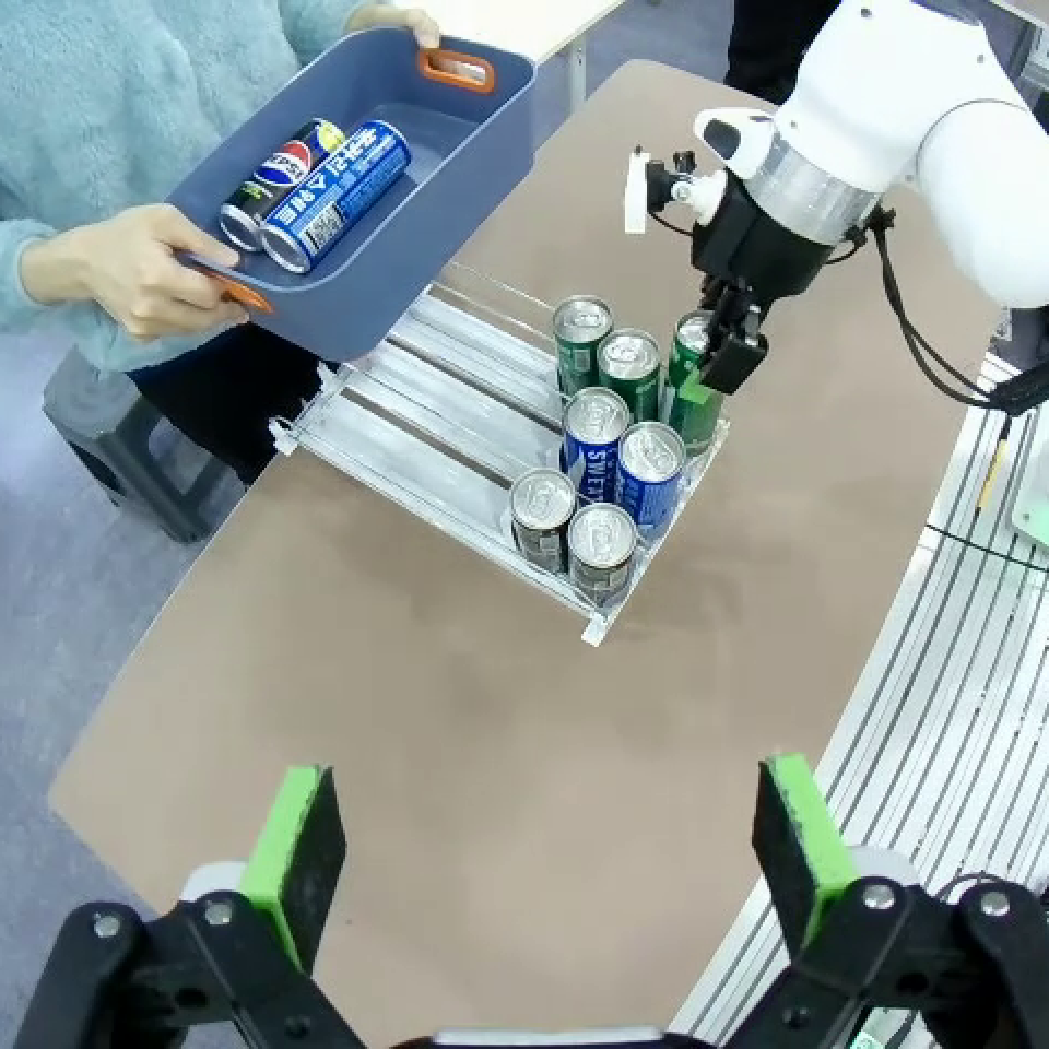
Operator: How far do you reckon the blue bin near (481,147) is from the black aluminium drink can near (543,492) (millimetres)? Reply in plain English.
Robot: As the crow flies, the blue bin near (481,147) to the black aluminium drink can near (543,492) is 273 millimetres.
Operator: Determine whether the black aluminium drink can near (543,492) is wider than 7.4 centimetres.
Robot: no
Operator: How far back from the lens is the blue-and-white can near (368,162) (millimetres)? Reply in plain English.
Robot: The camera sees the blue-and-white can near (368,162) at a depth of 565 millimetres.
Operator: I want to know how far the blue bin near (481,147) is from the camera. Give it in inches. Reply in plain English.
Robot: Measured from the camera, the blue bin near (481,147) is 21.8 inches away.
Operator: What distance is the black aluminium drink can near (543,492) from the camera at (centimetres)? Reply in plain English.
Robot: The black aluminium drink can near (543,492) lies at roughly 60.1 centimetres from the camera.
